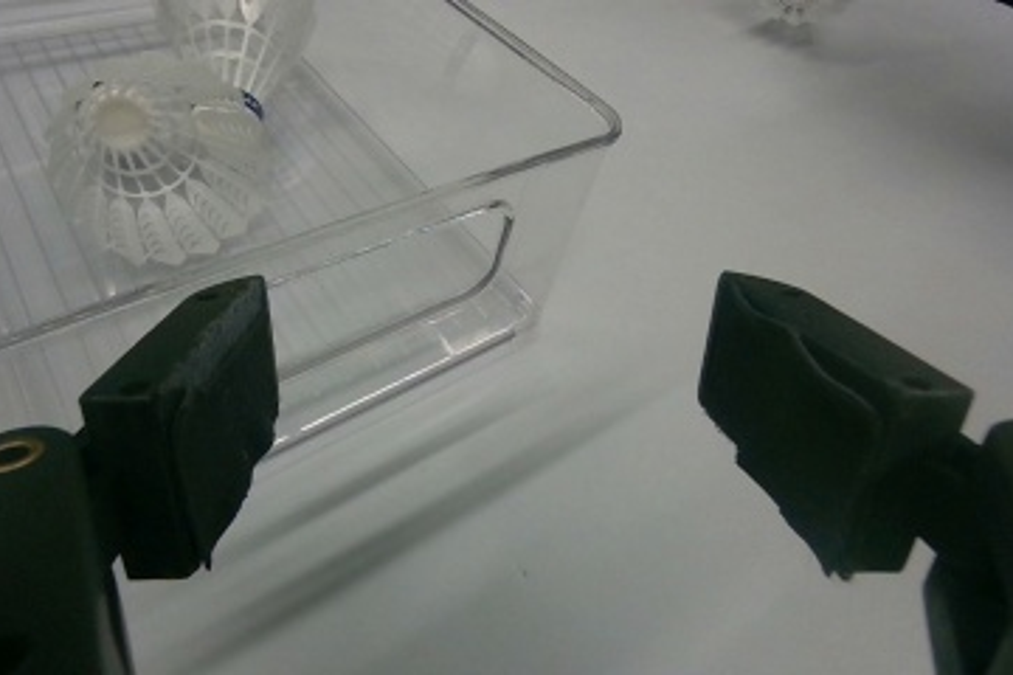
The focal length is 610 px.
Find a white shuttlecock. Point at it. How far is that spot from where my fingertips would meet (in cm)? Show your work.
Where the fingertips would meet: pixel (474, 311), depth ≈ 10.8 cm
White shuttlecock: pixel (158, 142), depth ≈ 21.5 cm
Forward = object depth - fingertip depth = 21.5 - 10.8 = 10.7 cm
Right of the fingertips ≈ -10.7 cm
Down from the fingertips ≈ -6.5 cm
Straight-line distance = sqrt(forward^2 + right^2 + down^2) = sqrt(10.7^2 + (-10.7)^2 + (-6.5)^2) = 16.5 cm
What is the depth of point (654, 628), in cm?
15.3
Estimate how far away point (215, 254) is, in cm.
21.2
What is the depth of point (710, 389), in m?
0.096
